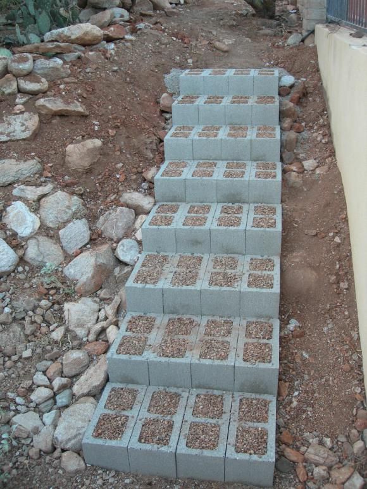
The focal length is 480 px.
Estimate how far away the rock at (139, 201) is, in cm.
505.1
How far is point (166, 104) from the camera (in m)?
6.129
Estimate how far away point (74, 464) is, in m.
3.396
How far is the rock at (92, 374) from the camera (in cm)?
380.1
